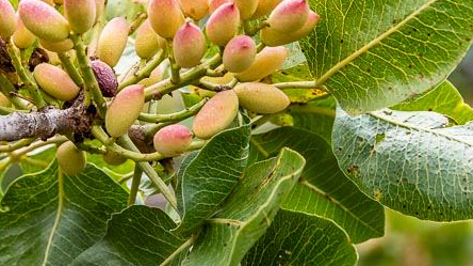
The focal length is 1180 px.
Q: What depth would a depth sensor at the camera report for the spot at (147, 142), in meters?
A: 0.436 m
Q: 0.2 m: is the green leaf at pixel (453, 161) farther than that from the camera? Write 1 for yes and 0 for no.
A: 1
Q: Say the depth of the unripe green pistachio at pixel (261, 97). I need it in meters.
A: 0.410 m
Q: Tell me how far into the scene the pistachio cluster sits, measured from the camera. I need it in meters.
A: 0.437 m
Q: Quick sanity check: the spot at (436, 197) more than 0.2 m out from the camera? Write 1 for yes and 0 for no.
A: 1
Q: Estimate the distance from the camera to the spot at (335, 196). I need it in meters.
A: 0.453 m
